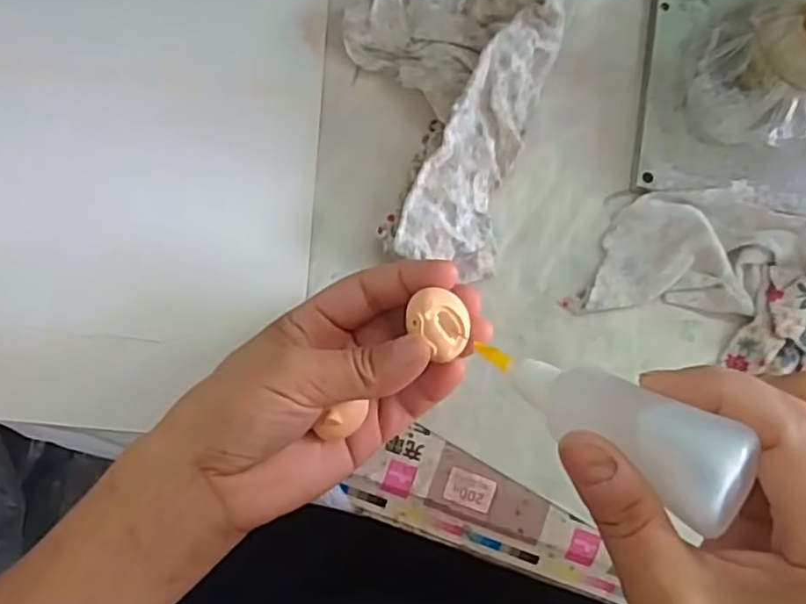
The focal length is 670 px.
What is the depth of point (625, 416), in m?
0.210
